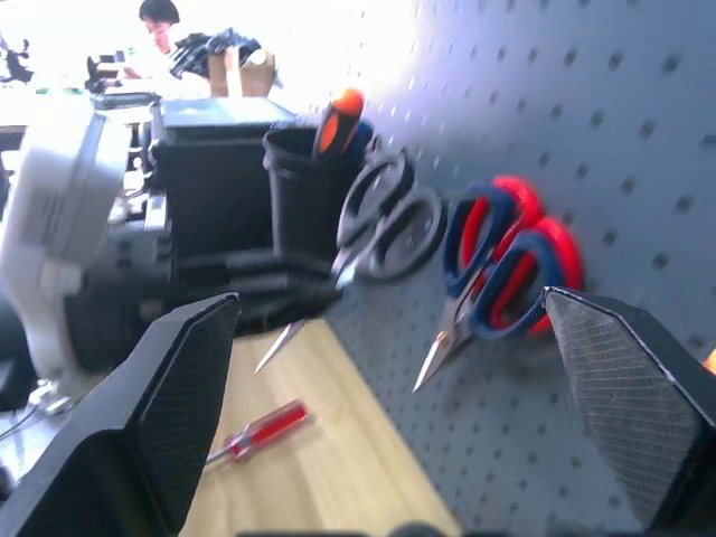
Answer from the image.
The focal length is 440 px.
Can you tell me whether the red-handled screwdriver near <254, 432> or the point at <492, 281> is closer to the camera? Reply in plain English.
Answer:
The point at <492, 281> is closest.
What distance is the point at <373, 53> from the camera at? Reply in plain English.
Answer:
Close to 0.386 metres.
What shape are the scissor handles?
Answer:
Rounded loops.
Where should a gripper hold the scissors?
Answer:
By the handles, not the blades.
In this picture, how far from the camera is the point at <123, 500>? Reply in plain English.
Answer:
0.064 metres or so.
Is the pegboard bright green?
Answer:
No, it's grey.
